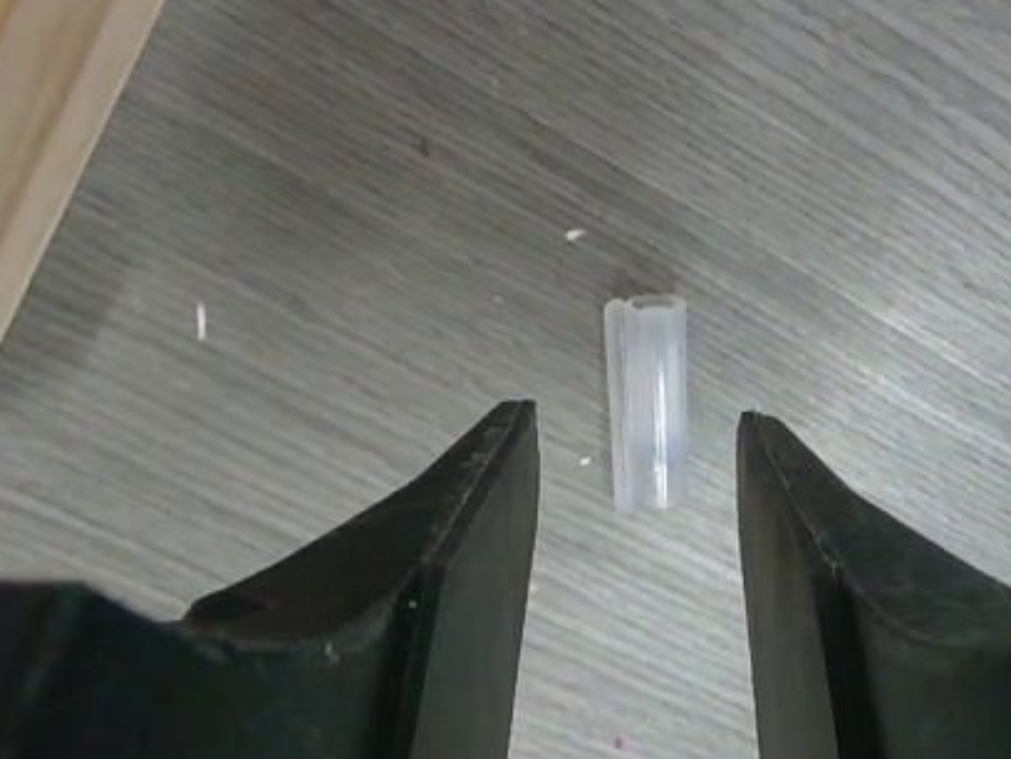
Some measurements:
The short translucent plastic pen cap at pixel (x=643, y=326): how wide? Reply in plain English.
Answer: In reality, the short translucent plastic pen cap at pixel (x=643, y=326) is 1.4 centimetres wide.
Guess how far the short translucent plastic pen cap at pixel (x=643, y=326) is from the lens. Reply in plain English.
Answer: From the viewpoint of this photo, the short translucent plastic pen cap at pixel (x=643, y=326) is 18.1 centimetres away.
